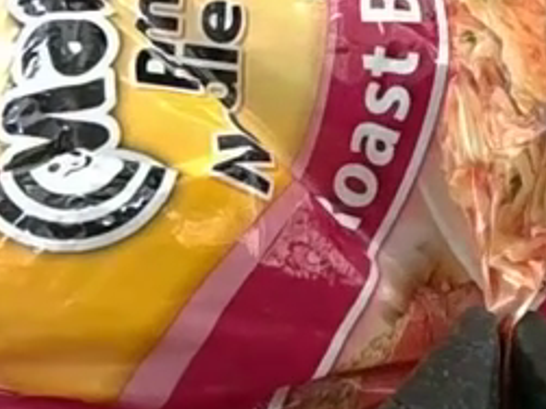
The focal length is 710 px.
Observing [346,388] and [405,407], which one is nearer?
[405,407]

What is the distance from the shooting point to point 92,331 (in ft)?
0.29

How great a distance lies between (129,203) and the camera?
0.297 ft

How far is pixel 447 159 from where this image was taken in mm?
97

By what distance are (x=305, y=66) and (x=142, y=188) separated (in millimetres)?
28

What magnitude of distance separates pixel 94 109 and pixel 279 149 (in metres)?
0.02

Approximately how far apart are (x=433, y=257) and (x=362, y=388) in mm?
21

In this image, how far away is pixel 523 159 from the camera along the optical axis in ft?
0.32

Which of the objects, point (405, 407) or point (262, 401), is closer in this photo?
point (405, 407)

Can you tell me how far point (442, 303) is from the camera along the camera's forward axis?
0.320 feet

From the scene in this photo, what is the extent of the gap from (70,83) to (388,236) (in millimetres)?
46

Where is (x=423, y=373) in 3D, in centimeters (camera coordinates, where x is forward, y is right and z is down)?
(8.0, 1.7, 1.9)

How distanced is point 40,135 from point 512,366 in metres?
0.07

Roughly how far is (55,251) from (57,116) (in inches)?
0.73

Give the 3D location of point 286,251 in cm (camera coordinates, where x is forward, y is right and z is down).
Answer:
(9.2, 0.2, 0.6)

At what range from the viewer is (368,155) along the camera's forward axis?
3.87 inches

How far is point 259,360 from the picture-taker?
0.09 meters

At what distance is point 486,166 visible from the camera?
0.10 meters

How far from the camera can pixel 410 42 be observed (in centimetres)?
9.9

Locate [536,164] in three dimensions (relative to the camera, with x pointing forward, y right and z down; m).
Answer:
(0.100, 0.039, -0.006)
